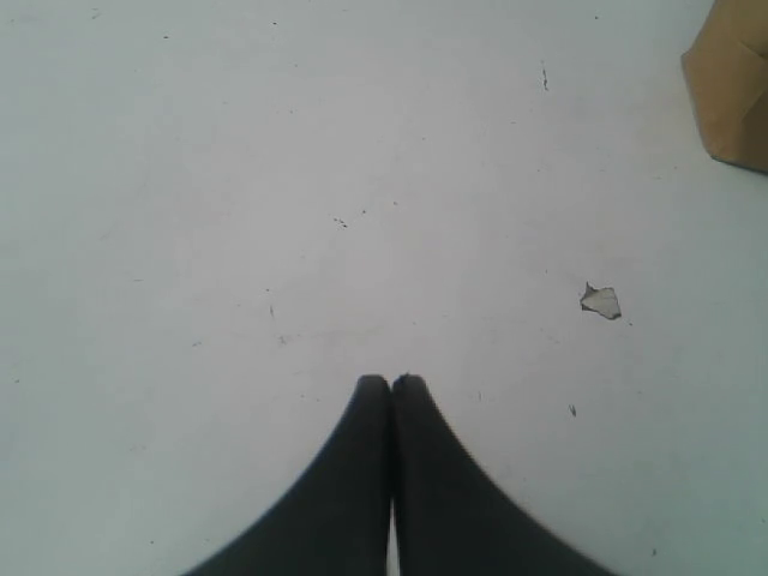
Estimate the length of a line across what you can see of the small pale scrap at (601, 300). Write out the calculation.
Physical span ≈ 1.7 cm
Edges: (584, 294), (618, 306)
Apparent span = √((618 − 584)² + (306 − 294)²) = 36 px
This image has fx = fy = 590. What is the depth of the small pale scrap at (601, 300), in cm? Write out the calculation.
Depth = focal length × physical span ÷ apparent span = 590 × 1.7 ÷ 36 = 27.9 cm
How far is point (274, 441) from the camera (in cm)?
22.2
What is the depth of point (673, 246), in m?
0.333
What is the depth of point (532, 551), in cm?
6.3
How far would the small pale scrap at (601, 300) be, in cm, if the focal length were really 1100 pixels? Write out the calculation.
Depth = focal length × physical span ÷ apparent span = 1100 × 1.7 ÷ 36 = 51.9 cm
